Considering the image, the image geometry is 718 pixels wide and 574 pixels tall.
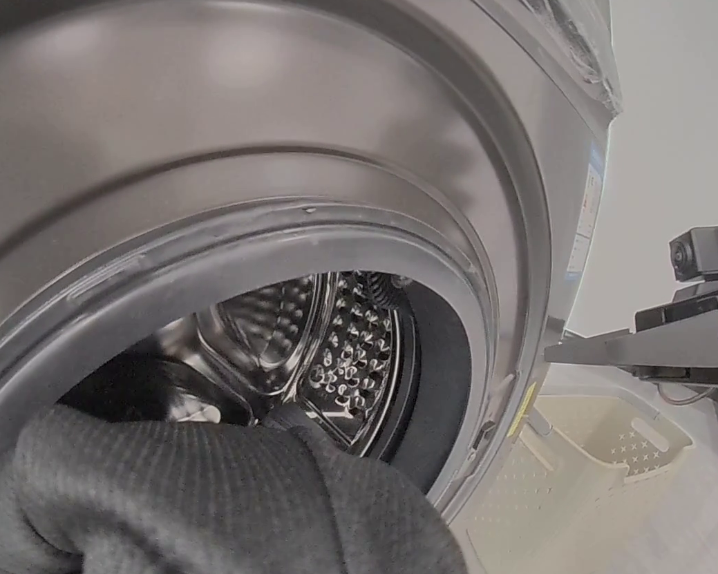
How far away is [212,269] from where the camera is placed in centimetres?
8.9

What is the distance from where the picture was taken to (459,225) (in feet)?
0.56

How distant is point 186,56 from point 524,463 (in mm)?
740

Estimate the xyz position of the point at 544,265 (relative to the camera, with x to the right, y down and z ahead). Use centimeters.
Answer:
(12.8, -1.4, 24.6)

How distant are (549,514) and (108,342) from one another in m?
0.71

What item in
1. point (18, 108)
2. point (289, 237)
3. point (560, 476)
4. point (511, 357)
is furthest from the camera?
point (560, 476)

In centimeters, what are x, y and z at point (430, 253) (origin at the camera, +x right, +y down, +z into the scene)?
(3.0, -1.4, 15.3)

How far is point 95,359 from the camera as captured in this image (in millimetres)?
74

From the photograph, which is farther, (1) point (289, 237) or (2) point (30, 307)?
(1) point (289, 237)

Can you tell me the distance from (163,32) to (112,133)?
28 mm

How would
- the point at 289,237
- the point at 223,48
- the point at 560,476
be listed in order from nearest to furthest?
the point at 223,48, the point at 289,237, the point at 560,476

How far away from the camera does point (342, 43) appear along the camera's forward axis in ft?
0.33

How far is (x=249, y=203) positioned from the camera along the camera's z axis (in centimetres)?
9.6

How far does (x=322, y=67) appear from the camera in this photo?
99 millimetres

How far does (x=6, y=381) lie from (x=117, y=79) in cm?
8.0

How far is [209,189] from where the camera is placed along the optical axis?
0.287ft

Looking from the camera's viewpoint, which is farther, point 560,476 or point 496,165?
point 560,476

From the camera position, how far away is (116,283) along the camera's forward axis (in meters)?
0.07

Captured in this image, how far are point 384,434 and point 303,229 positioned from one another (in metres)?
0.25

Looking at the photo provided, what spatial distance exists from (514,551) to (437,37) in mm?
783

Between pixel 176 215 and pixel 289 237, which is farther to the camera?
pixel 289 237

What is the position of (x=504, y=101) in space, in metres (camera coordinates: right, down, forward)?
(0.071, -0.083, 0.155)

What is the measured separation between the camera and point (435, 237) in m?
0.16
